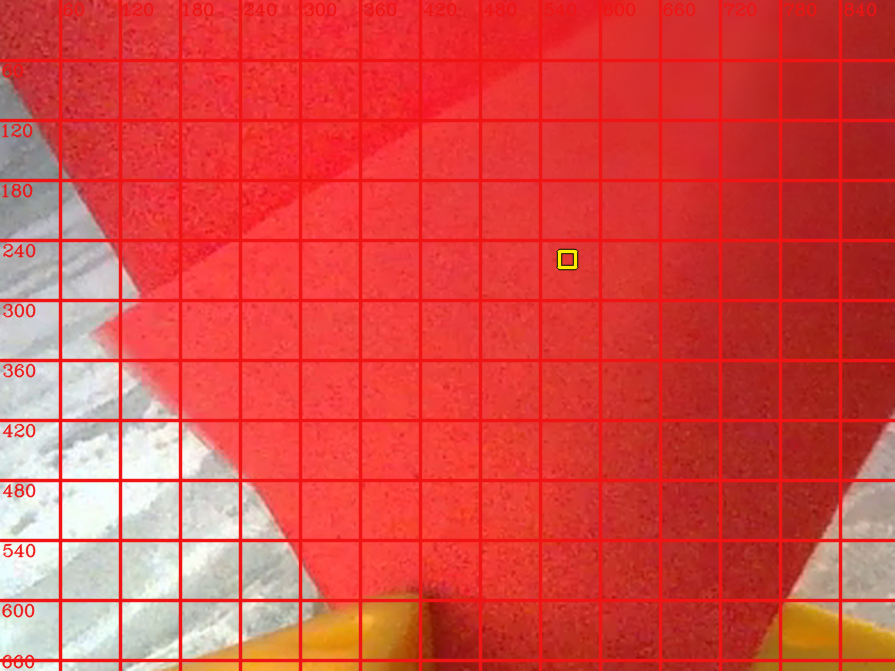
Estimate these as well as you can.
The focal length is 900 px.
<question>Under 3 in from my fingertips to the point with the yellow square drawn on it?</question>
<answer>Yes</answer>
